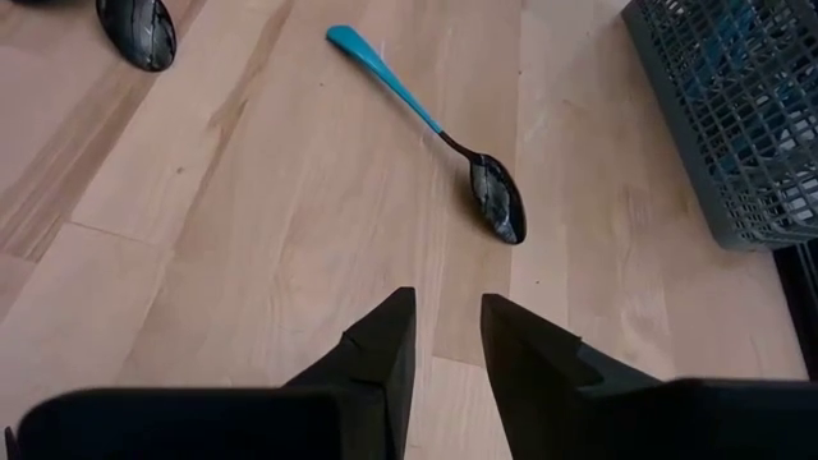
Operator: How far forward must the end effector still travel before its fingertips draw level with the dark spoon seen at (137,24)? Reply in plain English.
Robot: Approximately 152 mm.
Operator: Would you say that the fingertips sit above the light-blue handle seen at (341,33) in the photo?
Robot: No.
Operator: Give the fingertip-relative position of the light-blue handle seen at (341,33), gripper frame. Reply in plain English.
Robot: Should be 60 mm to the left, 84 mm up and 220 mm forward.
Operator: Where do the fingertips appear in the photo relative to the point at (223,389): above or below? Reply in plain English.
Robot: In the photo, the fingertips are above the point at (223,389).
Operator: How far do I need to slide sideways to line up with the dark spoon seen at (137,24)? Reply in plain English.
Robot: For the dark spoon seen at (137,24): 160 mm to the left.
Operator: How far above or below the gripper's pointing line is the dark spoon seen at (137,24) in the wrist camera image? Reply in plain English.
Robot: I'd say 83 mm up.
